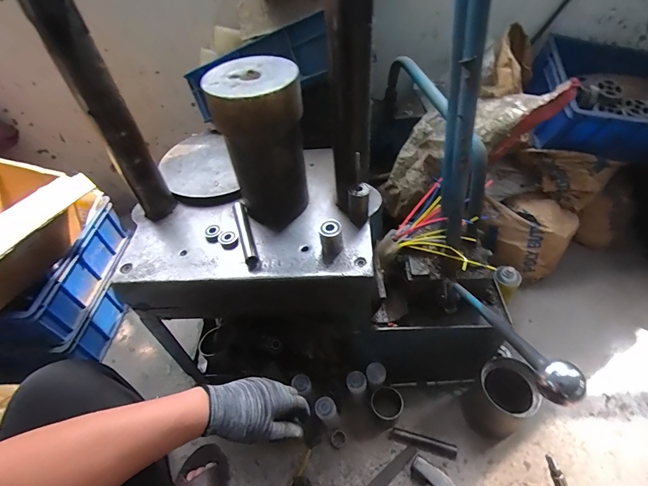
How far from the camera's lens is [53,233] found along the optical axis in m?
0.803

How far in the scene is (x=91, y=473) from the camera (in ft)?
1.211

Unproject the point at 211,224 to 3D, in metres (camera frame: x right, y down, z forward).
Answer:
(-0.220, -0.037, 0.690)

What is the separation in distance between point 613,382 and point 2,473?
1134 millimetres

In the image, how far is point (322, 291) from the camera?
2.772 feet

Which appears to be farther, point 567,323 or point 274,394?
point 567,323

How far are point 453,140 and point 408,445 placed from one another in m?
0.657

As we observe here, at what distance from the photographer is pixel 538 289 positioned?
1.040 meters

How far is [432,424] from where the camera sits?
0.819 m

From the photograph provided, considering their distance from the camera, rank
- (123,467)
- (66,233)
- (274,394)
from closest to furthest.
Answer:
(123,467) → (274,394) → (66,233)

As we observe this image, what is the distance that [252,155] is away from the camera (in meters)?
0.583

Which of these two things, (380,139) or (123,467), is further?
(380,139)

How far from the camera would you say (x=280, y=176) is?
63.2 cm

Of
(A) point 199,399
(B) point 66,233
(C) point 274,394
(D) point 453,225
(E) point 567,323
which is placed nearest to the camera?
(A) point 199,399

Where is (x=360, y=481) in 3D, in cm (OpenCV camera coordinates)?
(7.8, 51.1, 76.0)

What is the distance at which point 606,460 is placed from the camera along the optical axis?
759 millimetres

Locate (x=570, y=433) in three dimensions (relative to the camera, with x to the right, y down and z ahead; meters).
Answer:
(0.549, 0.424, 0.788)

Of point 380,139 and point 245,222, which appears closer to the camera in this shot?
point 245,222

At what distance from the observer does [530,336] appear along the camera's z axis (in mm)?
925

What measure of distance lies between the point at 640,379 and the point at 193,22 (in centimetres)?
149.8

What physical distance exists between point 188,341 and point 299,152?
27.57 inches

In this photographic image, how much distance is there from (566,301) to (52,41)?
1.262 meters

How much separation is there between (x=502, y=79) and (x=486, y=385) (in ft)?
2.339
